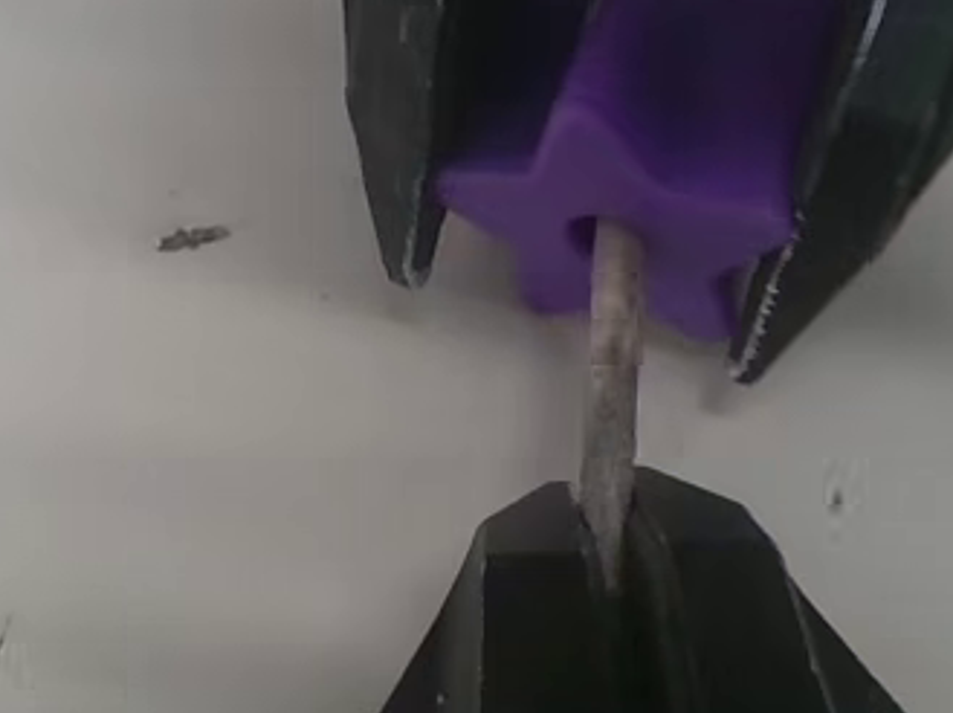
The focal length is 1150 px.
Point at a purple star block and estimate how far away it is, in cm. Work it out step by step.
Location: (650, 91)
Endpoints: (502, 54), (789, 178)
Apparent size = sqrt((789 - 502)^2 + (178 - 54)^2) = 313 px
True size ≈ 2.8 cm
Distance from the camera = focal length * true size / apparent size = 1150 * 2.8 / 313 = 10.3 cm
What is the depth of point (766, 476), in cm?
11.1
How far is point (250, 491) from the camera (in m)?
0.108
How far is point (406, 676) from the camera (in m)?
0.073
